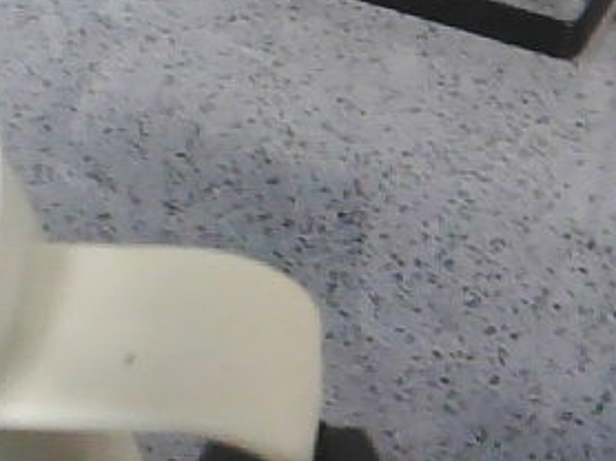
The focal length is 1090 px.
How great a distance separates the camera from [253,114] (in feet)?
1.076

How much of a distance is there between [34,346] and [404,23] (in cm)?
27.1

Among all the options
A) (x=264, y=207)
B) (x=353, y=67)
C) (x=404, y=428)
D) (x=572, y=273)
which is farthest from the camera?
(x=353, y=67)

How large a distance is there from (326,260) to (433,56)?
0.266ft

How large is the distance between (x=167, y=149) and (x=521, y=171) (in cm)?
10.3

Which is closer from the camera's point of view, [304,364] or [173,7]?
[304,364]

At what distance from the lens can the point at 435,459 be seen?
0.838ft

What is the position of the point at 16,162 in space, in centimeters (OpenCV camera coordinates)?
(-8.7, -2.0, 32.3)

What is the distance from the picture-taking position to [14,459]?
9.3cm

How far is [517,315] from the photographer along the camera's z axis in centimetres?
27.7

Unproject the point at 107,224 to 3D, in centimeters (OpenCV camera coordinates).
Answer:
(-5.7, -0.2, 30.6)

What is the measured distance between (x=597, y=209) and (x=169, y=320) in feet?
0.727

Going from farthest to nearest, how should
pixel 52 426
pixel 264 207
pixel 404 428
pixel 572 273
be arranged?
pixel 264 207 → pixel 572 273 → pixel 404 428 → pixel 52 426

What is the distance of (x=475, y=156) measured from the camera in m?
0.310

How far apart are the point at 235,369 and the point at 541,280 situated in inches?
7.93

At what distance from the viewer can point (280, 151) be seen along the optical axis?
31.8cm

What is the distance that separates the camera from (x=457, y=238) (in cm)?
29.3

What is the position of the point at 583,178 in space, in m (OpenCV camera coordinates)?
(0.076, -0.014, 0.302)

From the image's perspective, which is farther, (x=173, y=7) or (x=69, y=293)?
(x=173, y=7)

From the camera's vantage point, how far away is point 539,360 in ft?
0.882

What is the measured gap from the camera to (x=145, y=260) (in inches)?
3.74

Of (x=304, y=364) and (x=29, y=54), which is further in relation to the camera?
(x=29, y=54)
